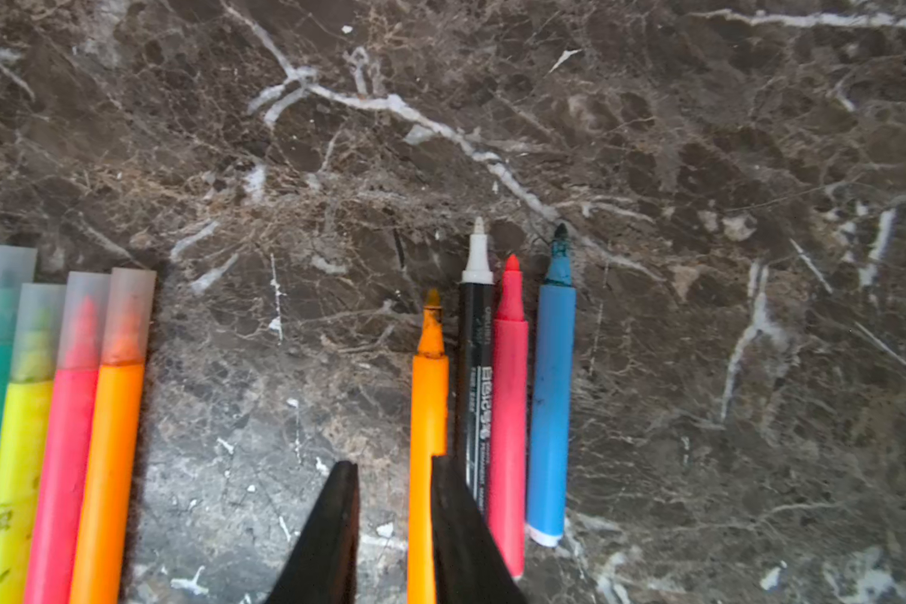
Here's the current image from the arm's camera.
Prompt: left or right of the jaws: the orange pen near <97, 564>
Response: Left

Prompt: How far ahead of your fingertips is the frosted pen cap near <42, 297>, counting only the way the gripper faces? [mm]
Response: 71 millimetres

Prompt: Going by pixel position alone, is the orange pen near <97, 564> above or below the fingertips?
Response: Below

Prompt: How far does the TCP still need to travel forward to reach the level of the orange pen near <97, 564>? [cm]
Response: 2.4 centimetres

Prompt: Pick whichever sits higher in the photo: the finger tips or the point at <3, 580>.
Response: The finger tips

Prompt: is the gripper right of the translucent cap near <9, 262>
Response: Yes

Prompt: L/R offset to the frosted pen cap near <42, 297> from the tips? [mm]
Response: Left 140 millimetres

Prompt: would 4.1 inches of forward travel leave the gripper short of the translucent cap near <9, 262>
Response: No

